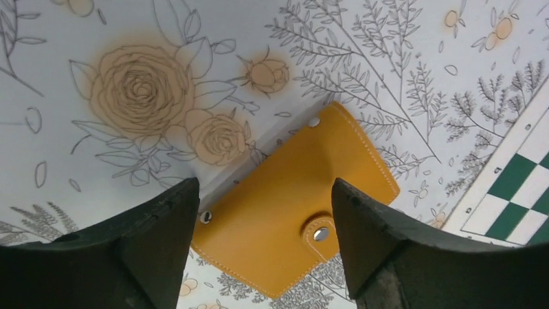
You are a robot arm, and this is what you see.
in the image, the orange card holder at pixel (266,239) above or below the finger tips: below
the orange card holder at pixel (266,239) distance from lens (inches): 6
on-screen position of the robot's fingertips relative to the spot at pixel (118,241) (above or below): above
